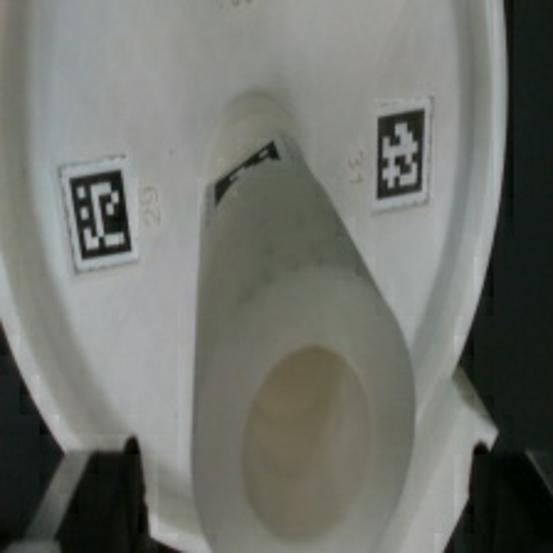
teleop here, will the square tag at (95, 193) fit between the pads at 1.2 centimeters open? (yes/no)
Answer: no
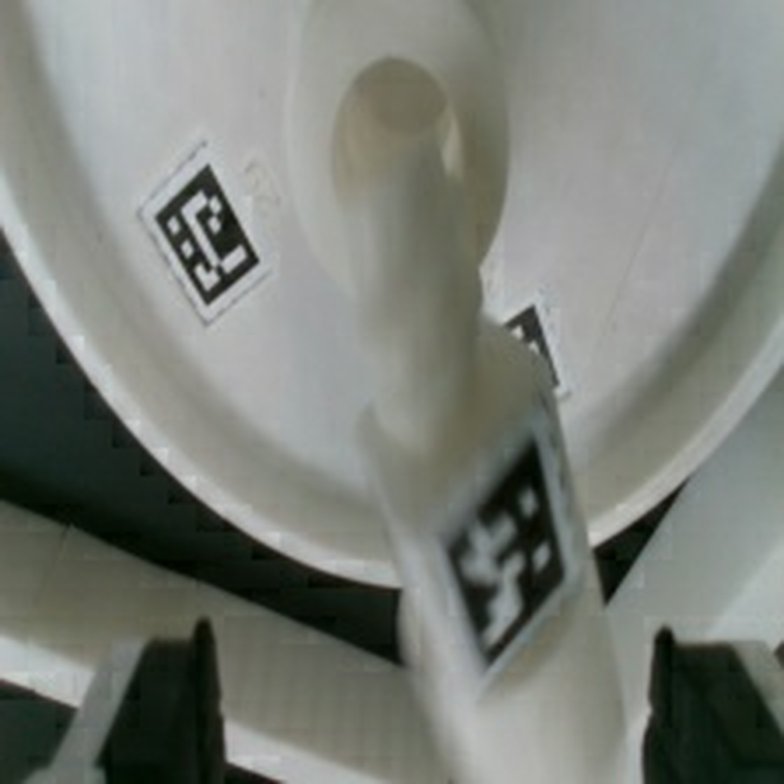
teleop here, will the small tag at (194, 222) fit between the pads at 1 centimeter open? (yes/no)
Answer: no
